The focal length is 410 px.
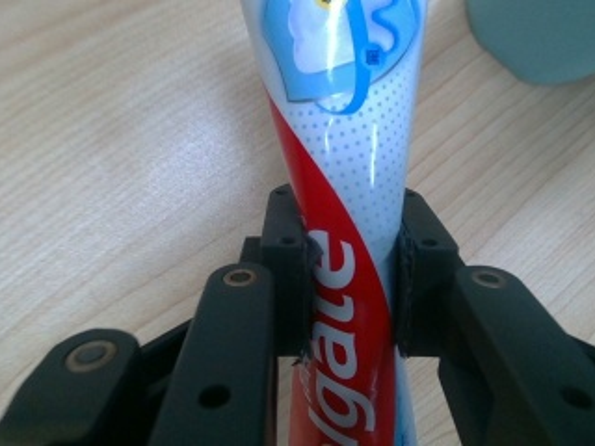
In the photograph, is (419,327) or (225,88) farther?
(225,88)

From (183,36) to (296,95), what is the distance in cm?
10.3

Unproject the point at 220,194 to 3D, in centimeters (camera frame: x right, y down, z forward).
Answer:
(-2.9, -1.1, 15.6)

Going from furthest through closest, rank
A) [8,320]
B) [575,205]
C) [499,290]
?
[575,205], [8,320], [499,290]

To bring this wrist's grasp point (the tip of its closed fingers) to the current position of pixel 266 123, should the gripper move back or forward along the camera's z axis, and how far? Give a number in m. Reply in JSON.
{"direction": "forward", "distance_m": 0.049}

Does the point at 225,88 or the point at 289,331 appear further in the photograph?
the point at 225,88

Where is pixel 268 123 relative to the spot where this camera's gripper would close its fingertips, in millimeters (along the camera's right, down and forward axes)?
(-26, -41, 49)

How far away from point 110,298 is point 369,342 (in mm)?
106

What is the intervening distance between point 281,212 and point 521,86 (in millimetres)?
144

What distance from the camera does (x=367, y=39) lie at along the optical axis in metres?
0.073

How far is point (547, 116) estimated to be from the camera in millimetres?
176

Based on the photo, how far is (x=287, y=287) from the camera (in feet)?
0.265

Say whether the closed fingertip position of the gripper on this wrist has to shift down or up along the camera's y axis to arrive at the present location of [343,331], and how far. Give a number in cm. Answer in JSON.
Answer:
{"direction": "down", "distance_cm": 2.1}

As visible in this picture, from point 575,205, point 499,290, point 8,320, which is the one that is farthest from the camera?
point 575,205

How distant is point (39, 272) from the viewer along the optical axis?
148 mm

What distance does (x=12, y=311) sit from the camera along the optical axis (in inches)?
5.76

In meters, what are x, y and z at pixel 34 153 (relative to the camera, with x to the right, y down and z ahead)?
(-0.094, -0.025, 0.148)

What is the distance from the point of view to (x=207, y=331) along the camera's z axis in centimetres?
6.2

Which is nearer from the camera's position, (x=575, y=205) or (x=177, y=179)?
(x=177, y=179)

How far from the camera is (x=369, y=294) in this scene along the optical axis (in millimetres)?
83

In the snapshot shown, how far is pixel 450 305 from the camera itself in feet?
0.246

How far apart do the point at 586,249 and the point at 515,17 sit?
10.6 cm

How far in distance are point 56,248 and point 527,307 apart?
0.150 m

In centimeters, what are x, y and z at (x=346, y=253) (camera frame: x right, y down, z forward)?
(1.0, 0.6, 8.2)

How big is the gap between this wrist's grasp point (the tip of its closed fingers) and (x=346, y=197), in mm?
32

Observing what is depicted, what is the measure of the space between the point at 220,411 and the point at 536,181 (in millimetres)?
175

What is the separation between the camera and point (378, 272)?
0.275 feet
